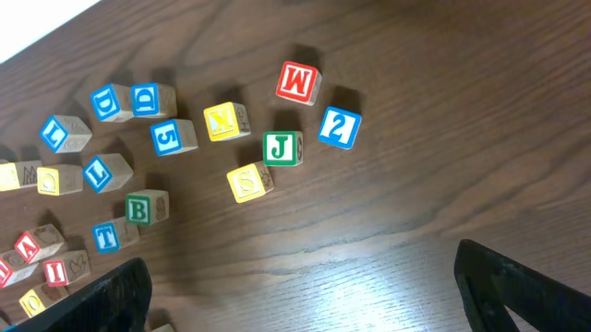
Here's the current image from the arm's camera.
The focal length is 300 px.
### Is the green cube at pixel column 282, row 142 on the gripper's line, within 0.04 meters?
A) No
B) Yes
B

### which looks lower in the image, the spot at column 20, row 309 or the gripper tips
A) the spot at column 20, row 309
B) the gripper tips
A

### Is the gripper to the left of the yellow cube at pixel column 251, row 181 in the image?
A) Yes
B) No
B

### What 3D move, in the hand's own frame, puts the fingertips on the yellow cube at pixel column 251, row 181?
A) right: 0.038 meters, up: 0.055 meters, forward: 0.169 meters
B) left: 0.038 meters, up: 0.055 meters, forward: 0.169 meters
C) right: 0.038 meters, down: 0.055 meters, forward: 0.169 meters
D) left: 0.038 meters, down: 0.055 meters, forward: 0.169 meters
D

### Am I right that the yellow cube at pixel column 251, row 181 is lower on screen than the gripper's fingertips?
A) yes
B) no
B

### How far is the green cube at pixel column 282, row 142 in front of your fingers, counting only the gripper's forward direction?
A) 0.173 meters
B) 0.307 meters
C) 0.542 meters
A

